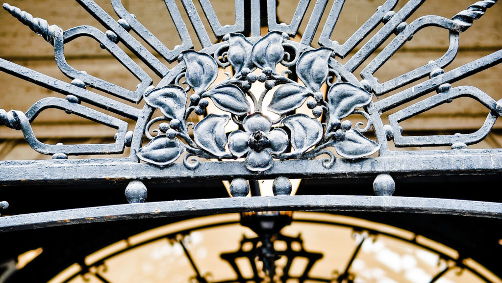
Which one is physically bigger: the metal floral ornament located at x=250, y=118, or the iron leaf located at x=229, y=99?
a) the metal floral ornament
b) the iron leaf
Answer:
a) the metal floral ornament
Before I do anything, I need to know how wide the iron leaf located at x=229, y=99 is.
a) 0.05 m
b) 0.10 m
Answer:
a) 0.05 m
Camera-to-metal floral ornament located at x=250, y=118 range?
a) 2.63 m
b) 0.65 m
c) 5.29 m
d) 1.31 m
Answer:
d) 1.31 m
